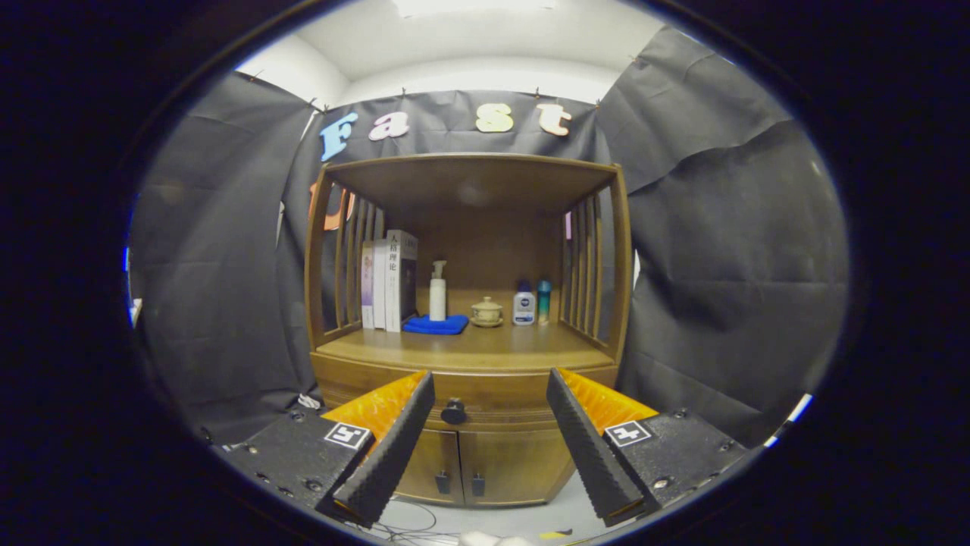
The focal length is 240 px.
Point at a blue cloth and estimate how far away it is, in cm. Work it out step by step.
Location: (419, 324)
Endpoints: (402, 326), (466, 324)
Size in pixels = sqrt((466 - 402)^2 + (326 - 324)^2) = 64 px
Physical size ≈ 15.6 cm
Distance from the camera = focal length * physical size / size in pixels = 240 * 15.6 / 64 = 58.5 cm
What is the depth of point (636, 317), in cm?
90.9
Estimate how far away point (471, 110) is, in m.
1.05
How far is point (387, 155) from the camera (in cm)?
101.4
